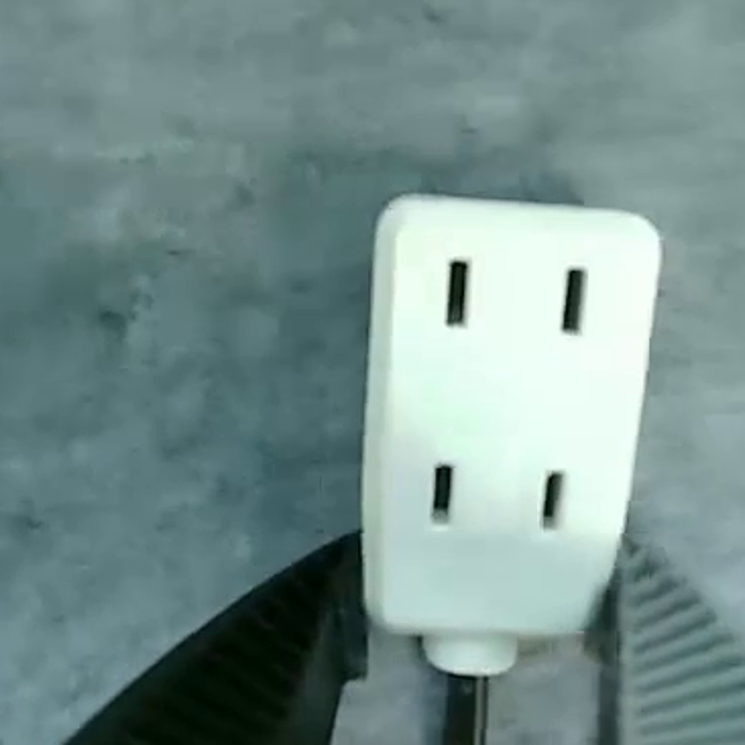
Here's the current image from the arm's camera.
Q1. Please work out how wide the white connector at (509, 308) is.
1: 31 mm
2: 10 mm
3: 17 mm
4: 6 mm
A1. 1

